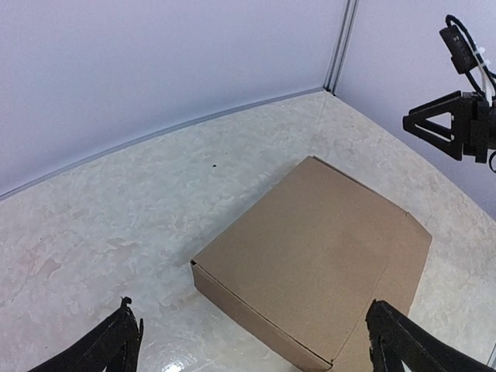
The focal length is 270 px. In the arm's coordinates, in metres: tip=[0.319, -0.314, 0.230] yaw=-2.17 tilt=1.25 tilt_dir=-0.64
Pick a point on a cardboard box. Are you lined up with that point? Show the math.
Cardboard box: pixel (298, 269)
Where the gripper would land if it went straight down: below the picture
Gap right in the picture ≈ 0.070 m
Gap up in the picture ≈ 0.108 m
Picture right, in the arm's axes = (cos(yaw), sin(yaw)) = (cos(-2.17), sin(-2.17)) = (-0.564, -0.826)
Picture up, in the arm's axes = (-sin(yaw), cos(yaw)) = (0.826, -0.564)
Move = gap right * picture right + gap up * picture up = 0.070 * (-0.564, -0.826) + 0.108 * (0.826, -0.564) = (0.050, -0.119) m
Target = tip + move = (0.319, -0.314) + (0.050, -0.119) = (0.369, -0.433) m
Length of the move = sqrt(0.050^2 + (-0.119)^2) = 0.129 m
Lined up (within 0.02 m)? 0.129 >= 0.02, so no
